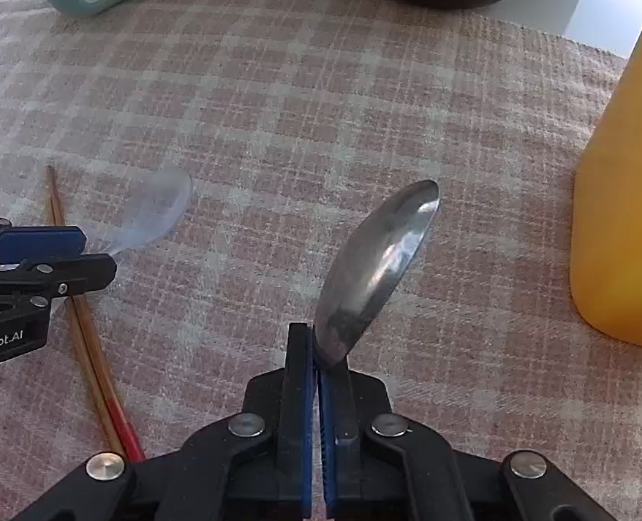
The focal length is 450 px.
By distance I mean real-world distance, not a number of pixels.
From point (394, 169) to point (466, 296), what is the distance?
0.079m

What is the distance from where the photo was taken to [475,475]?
7.5cm

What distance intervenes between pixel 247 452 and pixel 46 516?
3.8cm

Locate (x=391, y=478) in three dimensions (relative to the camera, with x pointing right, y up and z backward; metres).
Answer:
(0.013, -0.040, -0.075)

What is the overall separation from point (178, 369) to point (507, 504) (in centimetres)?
17.5

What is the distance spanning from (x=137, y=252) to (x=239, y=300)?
65 millimetres

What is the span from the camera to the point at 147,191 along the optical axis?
0.244 m

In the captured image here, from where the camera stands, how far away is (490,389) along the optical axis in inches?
7.76

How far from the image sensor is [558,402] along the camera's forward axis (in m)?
0.192

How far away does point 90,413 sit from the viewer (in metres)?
0.200

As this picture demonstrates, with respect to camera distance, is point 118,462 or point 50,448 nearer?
point 118,462

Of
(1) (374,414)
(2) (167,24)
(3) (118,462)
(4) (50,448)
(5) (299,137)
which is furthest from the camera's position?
(2) (167,24)

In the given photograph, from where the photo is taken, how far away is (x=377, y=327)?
0.211 metres

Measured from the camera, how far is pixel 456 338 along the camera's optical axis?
0.207 m

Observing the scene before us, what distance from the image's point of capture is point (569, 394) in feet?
0.632

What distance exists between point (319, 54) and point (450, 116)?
9.7cm

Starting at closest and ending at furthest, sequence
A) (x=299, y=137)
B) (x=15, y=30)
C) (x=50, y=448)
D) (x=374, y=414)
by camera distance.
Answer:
(x=374, y=414) < (x=50, y=448) < (x=299, y=137) < (x=15, y=30)

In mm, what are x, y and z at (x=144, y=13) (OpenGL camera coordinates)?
(-144, 199, -306)

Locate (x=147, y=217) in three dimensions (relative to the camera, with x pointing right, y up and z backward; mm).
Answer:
(-97, 23, -238)

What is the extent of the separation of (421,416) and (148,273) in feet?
0.506

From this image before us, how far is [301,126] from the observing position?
0.836 feet

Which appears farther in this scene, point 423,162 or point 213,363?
point 423,162

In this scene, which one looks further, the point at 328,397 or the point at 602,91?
the point at 602,91
